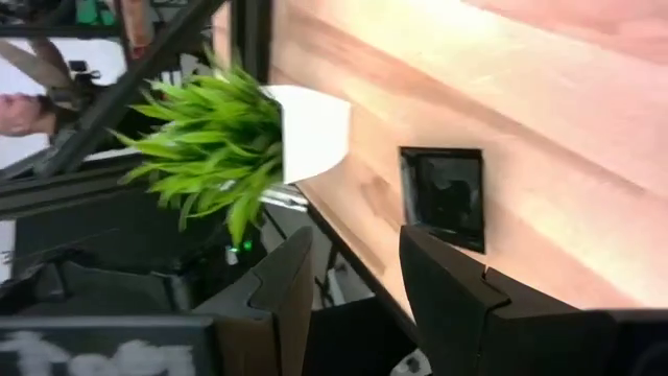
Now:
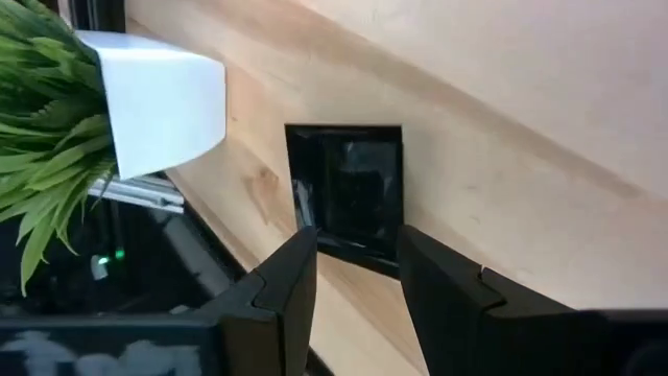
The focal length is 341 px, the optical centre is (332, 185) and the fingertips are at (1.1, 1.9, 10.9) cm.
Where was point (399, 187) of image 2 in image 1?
[480, 191]
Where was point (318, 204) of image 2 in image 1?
[421, 203]
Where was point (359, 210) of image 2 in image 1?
[451, 207]
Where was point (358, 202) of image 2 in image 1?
[450, 201]
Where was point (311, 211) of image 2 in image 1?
[416, 208]
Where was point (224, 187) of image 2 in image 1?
[343, 191]
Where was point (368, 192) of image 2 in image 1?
[459, 193]
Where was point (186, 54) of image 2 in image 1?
[327, 98]
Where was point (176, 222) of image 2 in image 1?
[299, 218]
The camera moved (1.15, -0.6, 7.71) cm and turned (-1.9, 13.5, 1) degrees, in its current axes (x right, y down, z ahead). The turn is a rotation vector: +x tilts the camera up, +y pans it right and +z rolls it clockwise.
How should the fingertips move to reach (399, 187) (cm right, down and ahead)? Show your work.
In image 1: (480, 191)
Lens distortion: small
Corrected for the turn = (480, 191) rotated by (1.9, -13.5, -1) degrees = (392, 178)
Disparity in y = 178 - 187 = -9 px, too small to triangulate
Estimated depth ≈ 13.9 cm
Right of the camera = (x - centre x) × depth / focal length = (399 - 332) × 13.9 / 341 = 2.7 cm
Down from the camera = (y - centre y) × depth / focal length = (187 - 185) × 13.9 / 341 = 0.1 cm
Offset = (right, down, depth) - fingertips = (2.7, 0.1, 13.9) - (1.1, 1.9, 10.9) = (1.6, -1.8, 3.0) cm
Would the fingertips close on that exact spot? no
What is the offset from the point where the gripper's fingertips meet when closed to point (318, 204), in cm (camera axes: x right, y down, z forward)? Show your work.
In image 1: (421, 203)
Lens distortion: small
Corrected for the turn = (421, 203) rotated by (1.9, -13.5, -1) degrees = (339, 190)
Disparity in x = 339 - 318 = 21 px
Pixels from centre = 339 - 332 = 7 px
Depth = (focal length × move right - pixels from centre × move ahead) / disparity = (341 × 1.15 - 7 × 7.71) / 21 = (392.15 - 53.97) / 21 = 338.18 / 21 = 16.1 cm
Right of the camera = (x - centre x) × depth / focal length = (318 - 332) × 16.1 / 341 = -0.7 cm
Down from the camera = (y - centre y) × depth / focal length = (204 - 185) × 16.1 / 341 = 0.9 cm
Offset = (right, down, depth) - fingertips = (-0.7, 0.9, 16.1) - (1.1, 1.9, 10.9) = (-1.8, -1.0, 5.2) cm
Would the fingertips close on that exact spot? no
